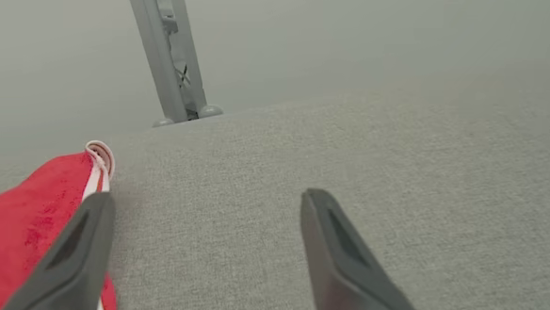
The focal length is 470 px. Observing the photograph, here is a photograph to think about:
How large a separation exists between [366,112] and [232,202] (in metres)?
0.16

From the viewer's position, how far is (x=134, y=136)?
16.27 inches

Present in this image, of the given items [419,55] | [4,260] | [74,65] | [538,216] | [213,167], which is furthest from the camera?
[419,55]

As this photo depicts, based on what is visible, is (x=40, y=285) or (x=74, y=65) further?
(x=74, y=65)

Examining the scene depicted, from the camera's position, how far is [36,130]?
2.253ft

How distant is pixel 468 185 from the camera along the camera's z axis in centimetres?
29.1

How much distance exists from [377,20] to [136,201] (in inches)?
20.35

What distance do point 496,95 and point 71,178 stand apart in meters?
0.33

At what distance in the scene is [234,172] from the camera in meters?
0.33

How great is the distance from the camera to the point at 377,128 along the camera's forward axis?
0.36 m

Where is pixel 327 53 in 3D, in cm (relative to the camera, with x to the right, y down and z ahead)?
(7.5, -15.2, 72.1)

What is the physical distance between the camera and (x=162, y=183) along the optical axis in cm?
32.3

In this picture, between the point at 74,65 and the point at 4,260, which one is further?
the point at 74,65

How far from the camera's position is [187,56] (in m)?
0.69

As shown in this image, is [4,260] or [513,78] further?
[513,78]

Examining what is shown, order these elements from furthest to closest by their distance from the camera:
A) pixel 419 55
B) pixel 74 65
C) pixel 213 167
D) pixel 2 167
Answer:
pixel 419 55, pixel 74 65, pixel 2 167, pixel 213 167

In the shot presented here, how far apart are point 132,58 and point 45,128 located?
0.597ft

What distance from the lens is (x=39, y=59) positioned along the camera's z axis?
63.6cm

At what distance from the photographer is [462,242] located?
0.25 metres

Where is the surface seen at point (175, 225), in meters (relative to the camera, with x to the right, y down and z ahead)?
(-0.061, 0.043, 0.277)

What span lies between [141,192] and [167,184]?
0.02 metres

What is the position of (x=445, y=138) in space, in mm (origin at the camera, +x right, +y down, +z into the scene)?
(115, -11, 339)

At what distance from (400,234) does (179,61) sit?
518 mm
